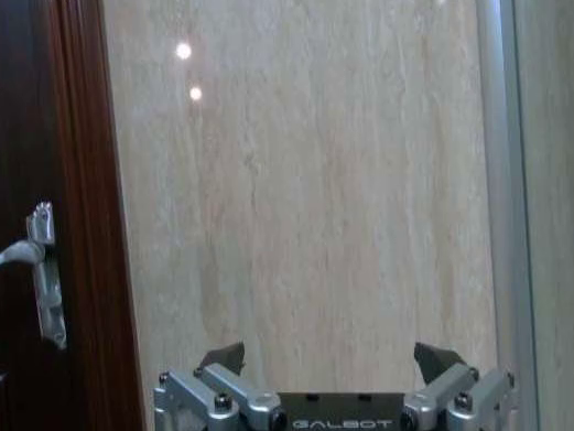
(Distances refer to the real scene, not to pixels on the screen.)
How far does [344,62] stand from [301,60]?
0.06 m

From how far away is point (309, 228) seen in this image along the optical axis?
0.48 m

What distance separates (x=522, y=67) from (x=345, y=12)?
0.867 ft

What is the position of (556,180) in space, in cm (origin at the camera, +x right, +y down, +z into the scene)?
(42.2, -4.2, 53.4)

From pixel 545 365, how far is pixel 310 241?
0.39m

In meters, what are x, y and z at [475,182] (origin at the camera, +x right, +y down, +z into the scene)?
(0.285, -0.038, 0.527)

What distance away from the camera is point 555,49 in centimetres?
53.3

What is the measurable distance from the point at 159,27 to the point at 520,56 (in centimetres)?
49.5

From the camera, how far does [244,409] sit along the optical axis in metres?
0.13

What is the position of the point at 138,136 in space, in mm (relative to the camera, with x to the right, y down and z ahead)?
(-181, -72, 452)

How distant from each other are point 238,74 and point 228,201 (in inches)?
4.86

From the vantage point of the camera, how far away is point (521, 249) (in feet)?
1.61

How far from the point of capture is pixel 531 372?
486mm

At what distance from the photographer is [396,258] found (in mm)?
505

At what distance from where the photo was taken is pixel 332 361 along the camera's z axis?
488 millimetres

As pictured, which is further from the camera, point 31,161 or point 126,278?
point 31,161

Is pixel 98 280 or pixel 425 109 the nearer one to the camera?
pixel 98 280

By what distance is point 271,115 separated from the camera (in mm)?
480

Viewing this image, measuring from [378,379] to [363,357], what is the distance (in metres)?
0.04

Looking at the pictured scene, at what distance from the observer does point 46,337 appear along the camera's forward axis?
516 mm
